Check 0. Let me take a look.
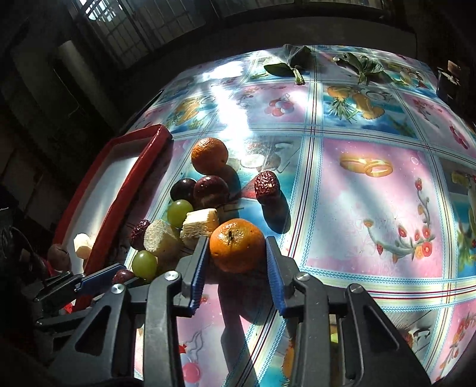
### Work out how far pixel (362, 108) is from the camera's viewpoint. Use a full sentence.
Looking through the camera, pixel (362, 108) is about 166 millimeters away.

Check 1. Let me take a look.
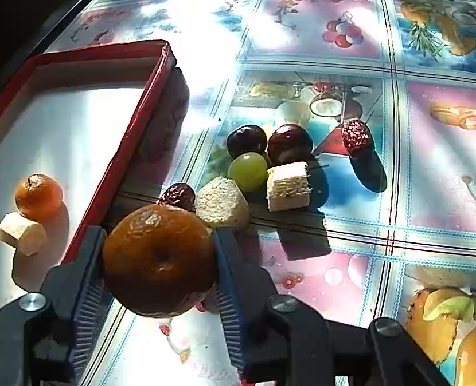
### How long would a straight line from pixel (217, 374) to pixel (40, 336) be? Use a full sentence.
Pixel (40, 336) lies at a distance from pixel (217, 374) of about 128 millimeters.

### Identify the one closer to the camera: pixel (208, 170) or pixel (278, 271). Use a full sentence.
Of pixel (208, 170) and pixel (278, 271), the camera is closer to pixel (278, 271).

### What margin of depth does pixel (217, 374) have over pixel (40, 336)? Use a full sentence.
From the camera, pixel (217, 374) is more distant than pixel (40, 336) by 105 millimeters.

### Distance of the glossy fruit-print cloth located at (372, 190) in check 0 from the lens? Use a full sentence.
From the lens, the glossy fruit-print cloth located at (372, 190) in check 0 is about 116 millimeters away.

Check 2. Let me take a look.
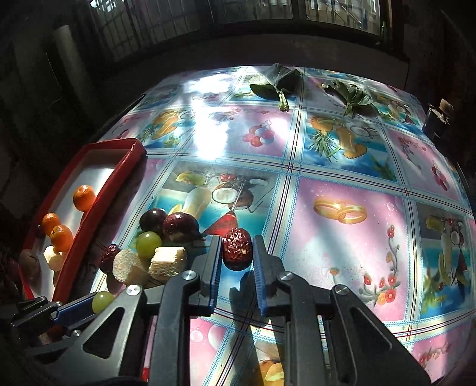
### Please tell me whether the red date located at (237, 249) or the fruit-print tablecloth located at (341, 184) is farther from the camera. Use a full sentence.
When the red date located at (237, 249) and the fruit-print tablecloth located at (341, 184) are compared by camera distance, the farther is the fruit-print tablecloth.

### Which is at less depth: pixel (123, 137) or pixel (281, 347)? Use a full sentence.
Out of pixel (123, 137) and pixel (281, 347), closest to the camera is pixel (281, 347).

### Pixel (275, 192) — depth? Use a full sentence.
From the lens, pixel (275, 192) is about 166 millimeters away.

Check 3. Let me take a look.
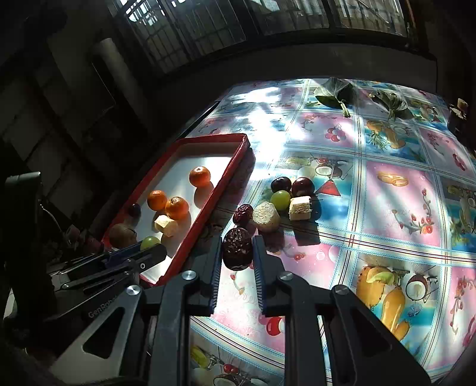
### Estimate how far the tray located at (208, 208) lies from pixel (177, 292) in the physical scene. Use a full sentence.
The distance separating pixel (177, 292) and the tray located at (208, 208) is roughly 179 millimeters.

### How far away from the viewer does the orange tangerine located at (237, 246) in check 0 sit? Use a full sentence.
Along the camera's viewing axis, the orange tangerine located at (237, 246) in check 0 is 99 millimeters out.

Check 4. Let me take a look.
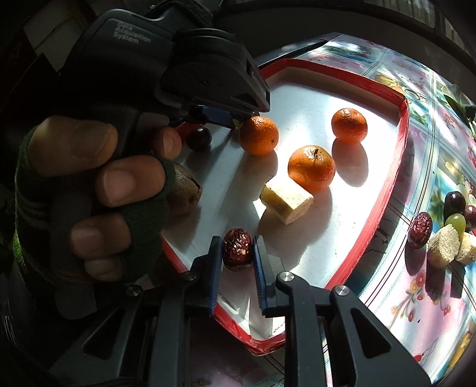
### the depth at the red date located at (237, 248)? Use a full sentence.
The red date located at (237, 248) is at a depth of 109 millimeters.

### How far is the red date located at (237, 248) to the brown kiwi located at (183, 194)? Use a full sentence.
Measured in 3D, the distance from the red date located at (237, 248) to the brown kiwi located at (183, 194) is 60 millimeters.

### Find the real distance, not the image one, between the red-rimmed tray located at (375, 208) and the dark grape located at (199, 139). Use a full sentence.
The Euclidean distance from the red-rimmed tray located at (375, 208) to the dark grape located at (199, 139) measures 169 millimeters.

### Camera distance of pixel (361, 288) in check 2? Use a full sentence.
The distance between the lens and pixel (361, 288) in check 2 is 101 millimeters.

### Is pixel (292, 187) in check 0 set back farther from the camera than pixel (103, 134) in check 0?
no

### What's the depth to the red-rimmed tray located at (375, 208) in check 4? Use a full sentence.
The red-rimmed tray located at (375, 208) in check 4 has a depth from the camera of 95 millimeters.

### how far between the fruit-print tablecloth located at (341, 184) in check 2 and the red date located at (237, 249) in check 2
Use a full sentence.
The segment joining the fruit-print tablecloth located at (341, 184) in check 2 and the red date located at (237, 249) in check 2 has a length of 123 millimeters.

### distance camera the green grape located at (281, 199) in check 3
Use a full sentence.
The distance between the lens and the green grape located at (281, 199) in check 3 is 212 millimeters.

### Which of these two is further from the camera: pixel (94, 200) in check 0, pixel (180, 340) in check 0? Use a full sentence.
Depth comparison of pixel (94, 200) in check 0 and pixel (180, 340) in check 0: the farther is pixel (94, 200) in check 0.

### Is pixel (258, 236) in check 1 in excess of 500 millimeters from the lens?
no

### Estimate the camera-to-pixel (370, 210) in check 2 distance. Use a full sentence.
From the lens, pixel (370, 210) in check 2 is about 136 millimeters away.

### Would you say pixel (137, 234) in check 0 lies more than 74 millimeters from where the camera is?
yes

